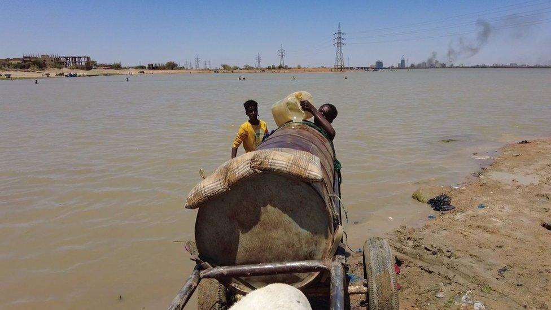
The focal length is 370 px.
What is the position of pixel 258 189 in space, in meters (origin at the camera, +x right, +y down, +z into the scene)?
(-0.10, 0.21, 2.28)

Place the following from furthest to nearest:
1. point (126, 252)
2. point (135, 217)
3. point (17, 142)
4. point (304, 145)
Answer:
point (17, 142) → point (135, 217) → point (126, 252) → point (304, 145)

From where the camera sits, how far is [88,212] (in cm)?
575

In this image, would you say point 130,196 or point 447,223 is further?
point 130,196

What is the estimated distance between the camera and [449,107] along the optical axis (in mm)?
17672

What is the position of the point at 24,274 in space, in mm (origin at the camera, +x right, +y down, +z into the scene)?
(-2883, 1375, 4238)

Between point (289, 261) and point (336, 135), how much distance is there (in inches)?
348

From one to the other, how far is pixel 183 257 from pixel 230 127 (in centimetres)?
805

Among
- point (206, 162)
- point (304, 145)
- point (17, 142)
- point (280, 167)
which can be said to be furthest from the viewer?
point (17, 142)

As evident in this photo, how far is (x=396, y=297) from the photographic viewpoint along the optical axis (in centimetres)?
237

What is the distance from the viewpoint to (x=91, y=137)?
10.9 m

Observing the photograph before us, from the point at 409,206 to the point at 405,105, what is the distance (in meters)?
13.9

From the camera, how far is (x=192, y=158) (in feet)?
28.0

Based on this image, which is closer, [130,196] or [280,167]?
[280,167]

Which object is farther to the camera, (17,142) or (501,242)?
(17,142)

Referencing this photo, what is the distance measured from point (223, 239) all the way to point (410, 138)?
940 cm

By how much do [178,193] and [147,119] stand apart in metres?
8.67

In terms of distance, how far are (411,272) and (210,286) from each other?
6.80 ft

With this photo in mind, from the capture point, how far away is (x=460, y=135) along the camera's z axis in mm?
11133

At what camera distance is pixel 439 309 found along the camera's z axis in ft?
10.1

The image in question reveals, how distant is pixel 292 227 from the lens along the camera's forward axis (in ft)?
7.57

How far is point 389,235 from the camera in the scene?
479 centimetres

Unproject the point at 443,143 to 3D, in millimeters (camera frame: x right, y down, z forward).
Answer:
(4584, -308, 10070)
